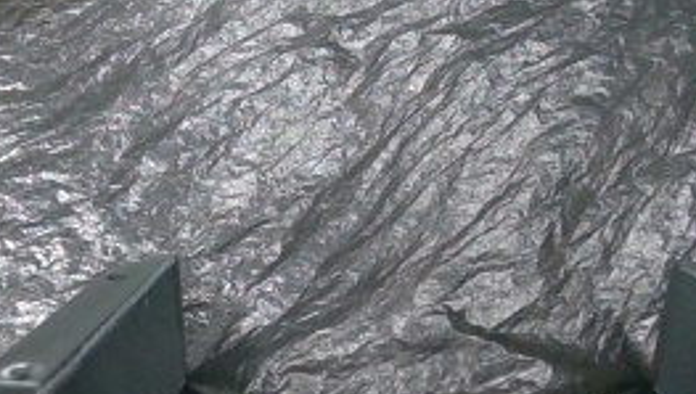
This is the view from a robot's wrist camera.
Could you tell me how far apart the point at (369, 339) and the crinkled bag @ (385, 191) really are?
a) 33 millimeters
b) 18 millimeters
a) 33 millimeters
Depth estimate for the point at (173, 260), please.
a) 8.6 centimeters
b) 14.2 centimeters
a) 8.6 centimeters
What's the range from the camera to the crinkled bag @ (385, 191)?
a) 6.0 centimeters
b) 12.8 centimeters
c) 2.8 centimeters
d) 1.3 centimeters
b) 12.8 centimeters
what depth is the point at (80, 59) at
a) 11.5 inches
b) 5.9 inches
b) 5.9 inches
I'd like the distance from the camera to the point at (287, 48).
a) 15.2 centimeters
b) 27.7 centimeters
a) 15.2 centimeters
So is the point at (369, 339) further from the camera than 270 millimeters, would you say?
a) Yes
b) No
b) No
